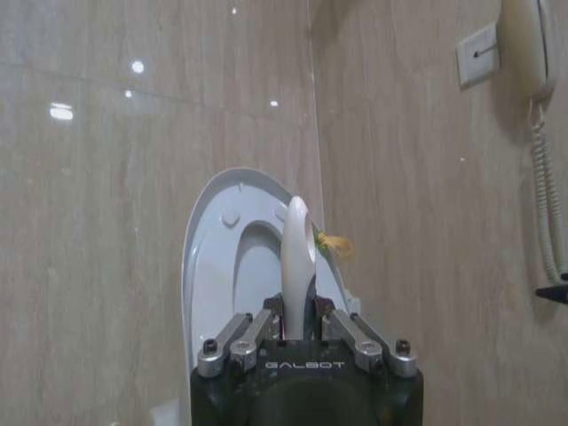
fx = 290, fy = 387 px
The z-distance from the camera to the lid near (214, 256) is 0.55 m.
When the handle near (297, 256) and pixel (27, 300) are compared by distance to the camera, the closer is the handle near (297, 256).
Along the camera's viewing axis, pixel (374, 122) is 0.98 m out.
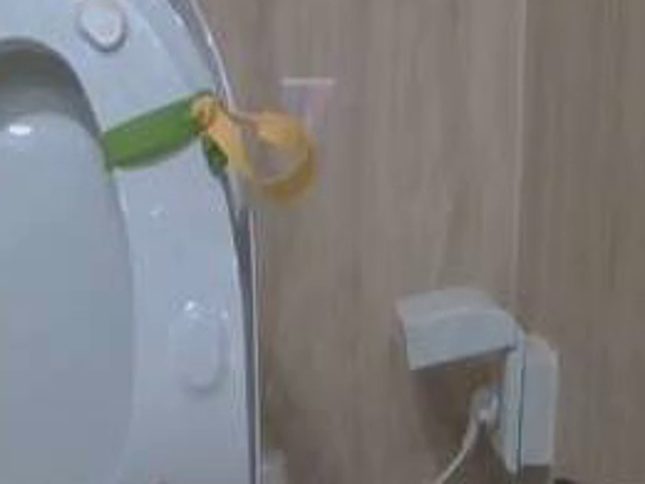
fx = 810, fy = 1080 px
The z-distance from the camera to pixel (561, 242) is 0.80 m.
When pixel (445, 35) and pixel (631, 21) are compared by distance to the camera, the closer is pixel (631, 21).
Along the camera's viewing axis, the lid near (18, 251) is 0.64 m out.
